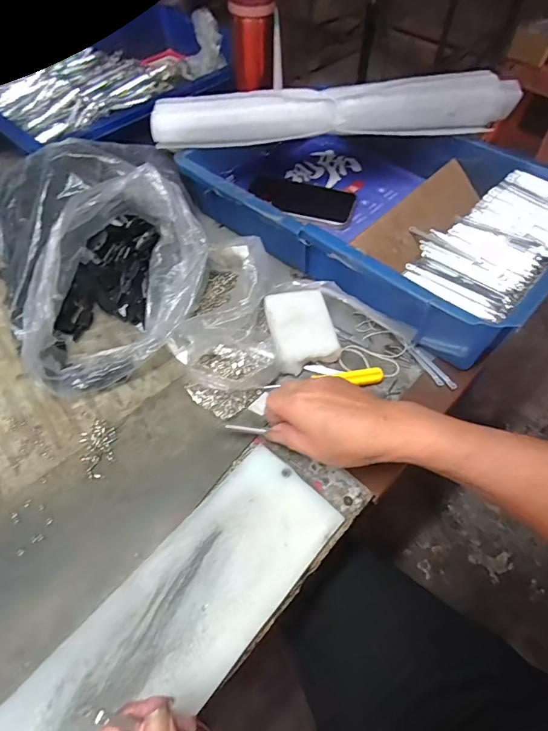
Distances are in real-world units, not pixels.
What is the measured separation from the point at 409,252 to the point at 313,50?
191.8cm

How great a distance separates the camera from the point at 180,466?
1.187 feet

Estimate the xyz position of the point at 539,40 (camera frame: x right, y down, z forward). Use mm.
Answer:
(690, -846, 1101)

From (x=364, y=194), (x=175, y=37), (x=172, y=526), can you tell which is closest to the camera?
(x=172, y=526)

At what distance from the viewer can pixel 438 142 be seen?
0.534m

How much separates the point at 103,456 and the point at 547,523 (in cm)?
34.3

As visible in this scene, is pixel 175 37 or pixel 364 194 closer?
pixel 364 194

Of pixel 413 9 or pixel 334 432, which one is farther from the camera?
pixel 413 9

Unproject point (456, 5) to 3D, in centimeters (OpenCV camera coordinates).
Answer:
(63.6, -125.3, 147.2)

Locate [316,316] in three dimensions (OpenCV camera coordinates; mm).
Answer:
(42, -49, 427)

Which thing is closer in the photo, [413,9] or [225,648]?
[225,648]

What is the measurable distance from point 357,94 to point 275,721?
39.73 inches

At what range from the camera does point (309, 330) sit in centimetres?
42.1

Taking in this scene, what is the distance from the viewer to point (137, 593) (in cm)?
30.1

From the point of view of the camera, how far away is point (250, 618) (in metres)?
0.292

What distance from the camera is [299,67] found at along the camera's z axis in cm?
194.5

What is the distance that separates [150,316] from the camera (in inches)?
17.22

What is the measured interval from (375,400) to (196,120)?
39.1 centimetres

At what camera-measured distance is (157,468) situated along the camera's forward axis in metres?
0.361

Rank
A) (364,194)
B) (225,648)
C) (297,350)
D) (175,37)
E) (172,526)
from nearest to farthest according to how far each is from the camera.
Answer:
1. (225,648)
2. (172,526)
3. (297,350)
4. (364,194)
5. (175,37)

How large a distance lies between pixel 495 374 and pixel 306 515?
3.447 feet

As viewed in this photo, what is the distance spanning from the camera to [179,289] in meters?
0.419

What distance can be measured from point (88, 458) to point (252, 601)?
0.600 feet
